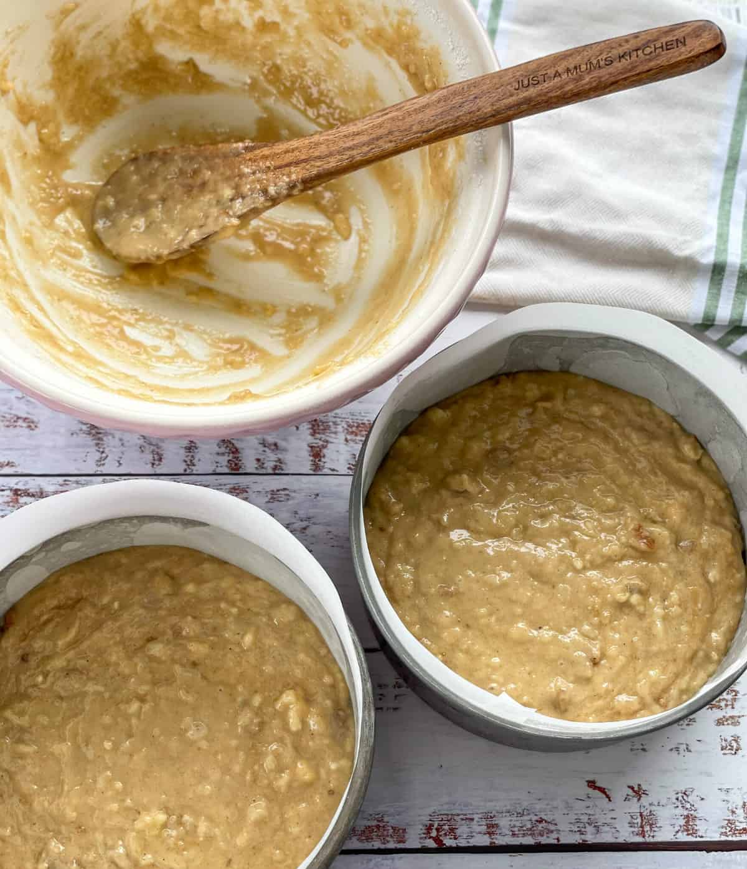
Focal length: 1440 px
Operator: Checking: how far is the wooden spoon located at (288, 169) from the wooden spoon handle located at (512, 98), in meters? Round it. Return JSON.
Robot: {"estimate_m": 0.11}
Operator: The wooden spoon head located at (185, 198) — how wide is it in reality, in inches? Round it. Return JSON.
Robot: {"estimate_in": 2}
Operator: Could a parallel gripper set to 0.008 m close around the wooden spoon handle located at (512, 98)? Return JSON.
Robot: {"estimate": false}
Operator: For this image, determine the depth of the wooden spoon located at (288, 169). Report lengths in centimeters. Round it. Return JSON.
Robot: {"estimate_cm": 65}
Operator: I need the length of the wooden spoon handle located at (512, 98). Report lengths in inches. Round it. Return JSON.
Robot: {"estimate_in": 8}
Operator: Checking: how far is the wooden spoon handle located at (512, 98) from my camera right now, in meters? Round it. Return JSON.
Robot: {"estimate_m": 0.60}
